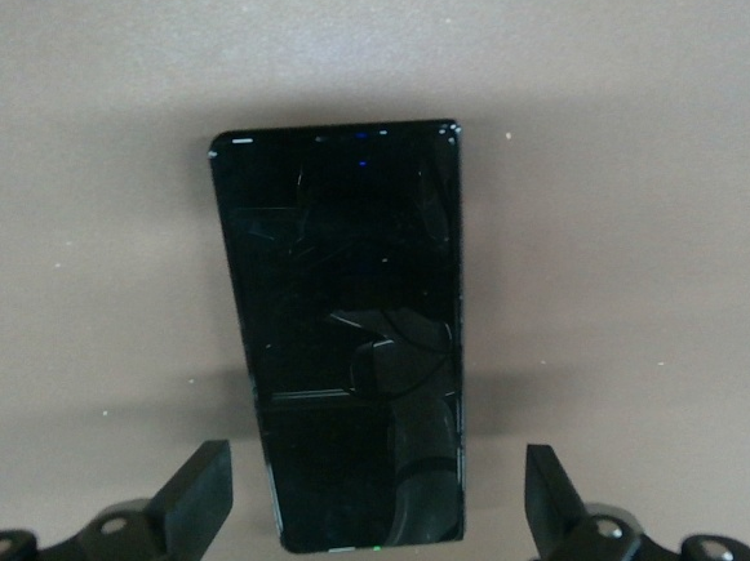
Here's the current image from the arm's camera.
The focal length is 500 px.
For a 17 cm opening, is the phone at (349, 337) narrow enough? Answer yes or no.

yes

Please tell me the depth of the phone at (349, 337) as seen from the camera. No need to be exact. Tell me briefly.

The depth is 16 cm.

